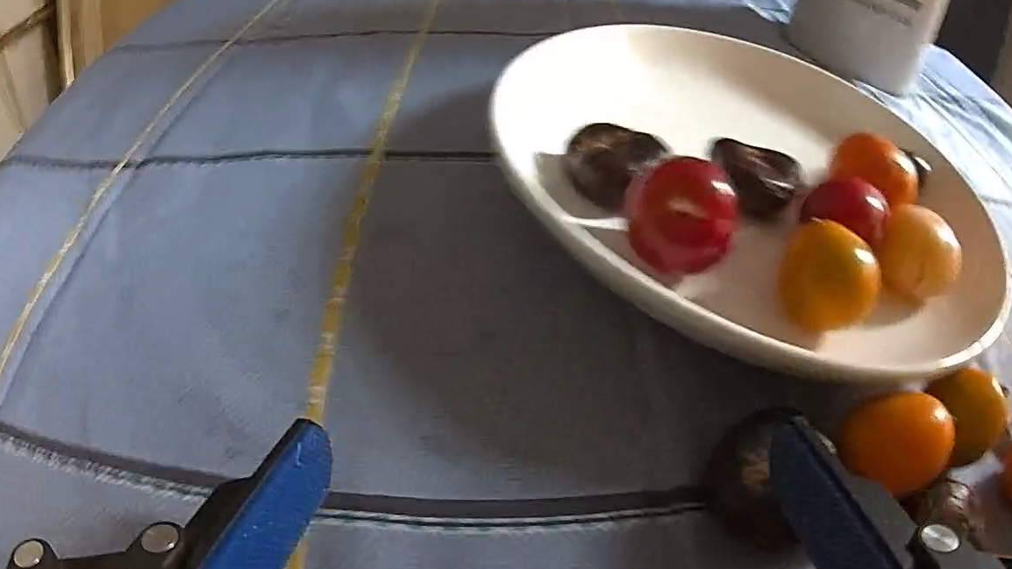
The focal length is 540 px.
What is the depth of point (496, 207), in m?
0.23
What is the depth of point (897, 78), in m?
0.39
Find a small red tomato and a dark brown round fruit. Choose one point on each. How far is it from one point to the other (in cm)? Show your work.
Small red tomato: pixel (680, 207), depth ≈ 17.0 cm
Dark brown round fruit: pixel (764, 179), depth ≈ 21.1 cm
Gap across the image ≈ 5.1 cm
Depth gap = 21.1 − 17.0 = 4.1 cm
Total distance = √(gap across the image² + depth gap²) = √(5.1² + 4.1²) = 6.5 cm
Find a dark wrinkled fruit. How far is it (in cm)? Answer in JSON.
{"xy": [602, 159], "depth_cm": 20.9}
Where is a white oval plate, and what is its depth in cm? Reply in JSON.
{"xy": [690, 88], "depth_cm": 30.6}
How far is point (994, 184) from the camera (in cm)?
31.4
